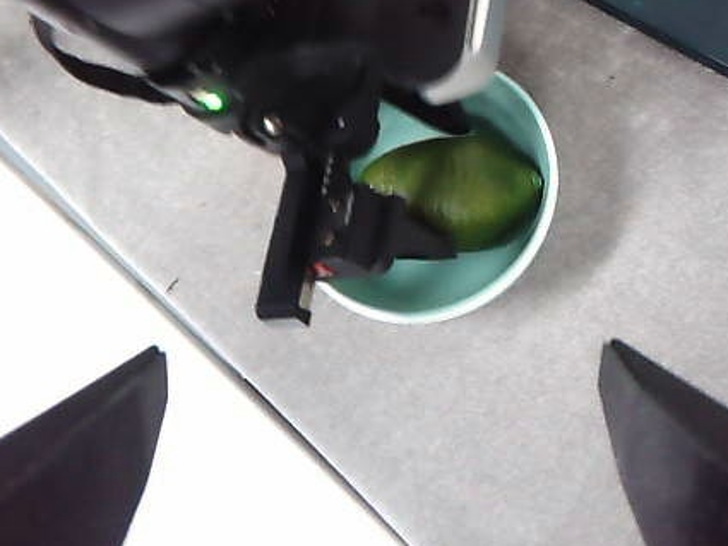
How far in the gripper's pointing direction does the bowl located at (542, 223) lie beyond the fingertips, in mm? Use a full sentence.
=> To be level with the bowl located at (542, 223), the gripper must still advance 178 mm.
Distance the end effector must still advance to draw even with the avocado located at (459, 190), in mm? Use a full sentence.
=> Counting only the direction the gripper points, the avocado located at (459, 190) is ahead of the jaw tips by 196 mm.
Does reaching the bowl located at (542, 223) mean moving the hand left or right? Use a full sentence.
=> In the photo, the bowl located at (542, 223) is found to the right of the gripper.
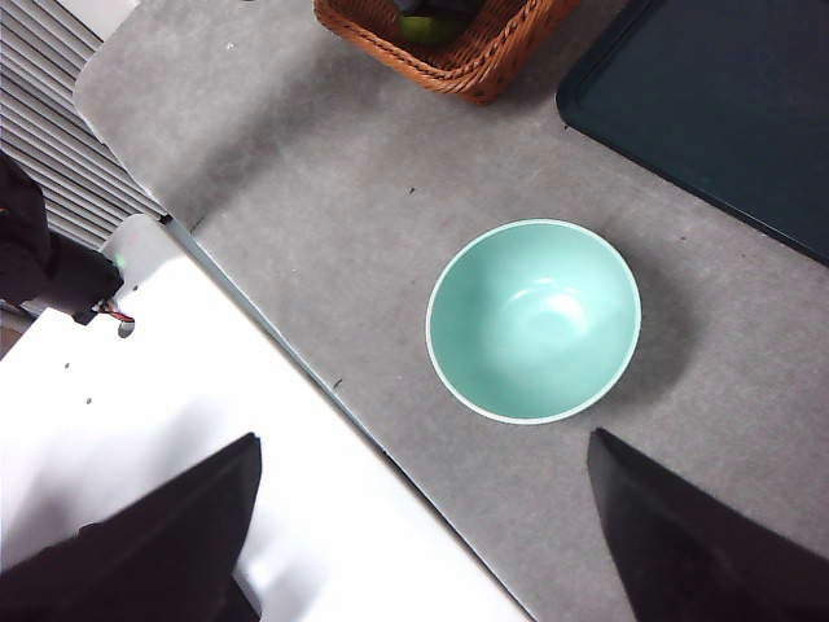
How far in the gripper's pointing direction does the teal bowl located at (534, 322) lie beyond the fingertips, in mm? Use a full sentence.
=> To be level with the teal bowl, the gripper must still advance 242 mm.
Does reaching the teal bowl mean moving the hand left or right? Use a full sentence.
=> In the photo, the teal bowl is found to the right of the gripper.
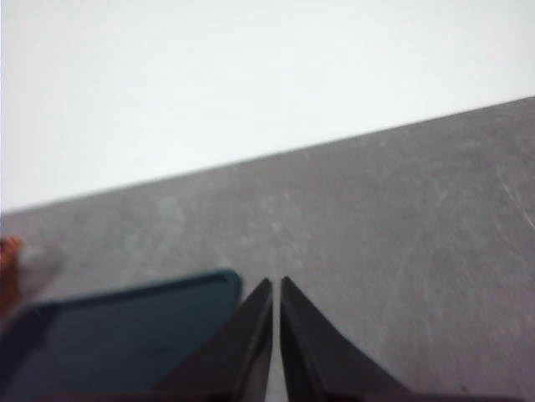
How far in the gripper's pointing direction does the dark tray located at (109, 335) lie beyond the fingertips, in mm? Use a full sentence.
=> To be level with the dark tray located at (109, 335), the gripper must still advance 198 mm.
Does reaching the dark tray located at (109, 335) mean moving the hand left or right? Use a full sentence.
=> In the photo, the dark tray located at (109, 335) is found to the left of the gripper.
